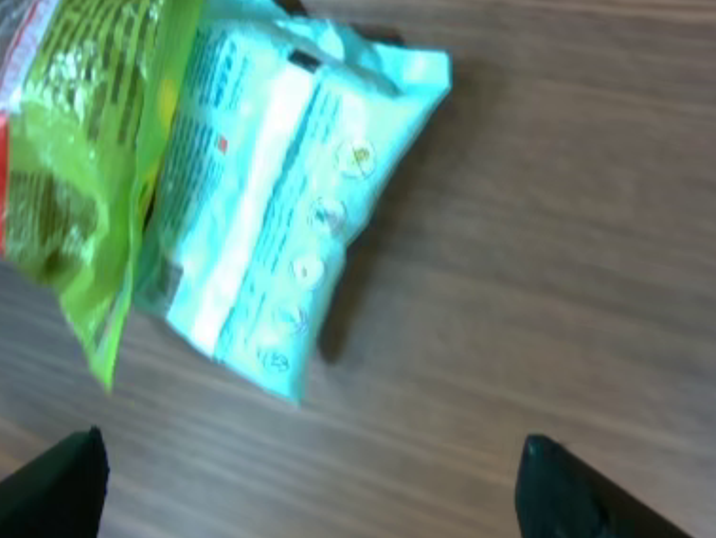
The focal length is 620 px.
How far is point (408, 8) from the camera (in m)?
0.184
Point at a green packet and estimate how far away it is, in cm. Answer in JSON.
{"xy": [309, 99], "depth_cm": 17.1}
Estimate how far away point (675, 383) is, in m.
0.181
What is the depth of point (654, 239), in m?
0.173
